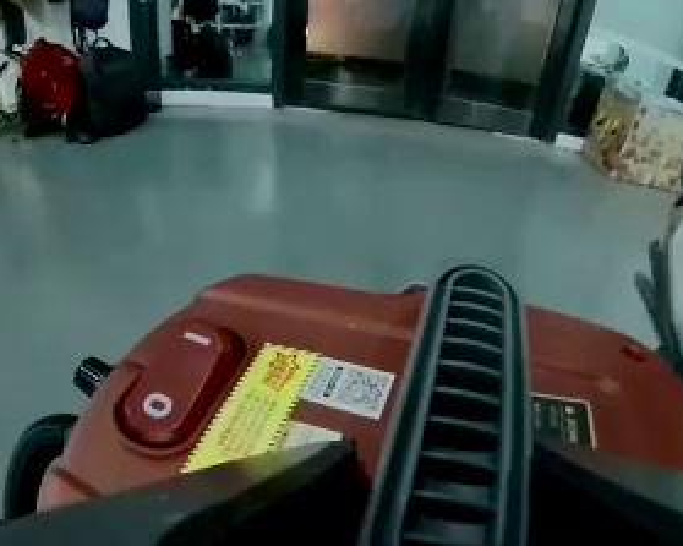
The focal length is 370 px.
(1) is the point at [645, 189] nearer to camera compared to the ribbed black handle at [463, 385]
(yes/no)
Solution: No.
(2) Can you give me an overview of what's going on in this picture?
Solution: A red machine with a large power switch and several stickers fills the foreground, seen from above, with dark gripper jaws at the bottom edge. It sits on a smooth grey floor in an indoor space. In the background there are dark-framed doors, bags on the left and a patterned box on the right.
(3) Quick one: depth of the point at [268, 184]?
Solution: About 1.30 m from the camera.
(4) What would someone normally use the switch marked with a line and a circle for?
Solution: Turning the machine on and off.
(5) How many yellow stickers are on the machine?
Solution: There is one yellow sticker on it.
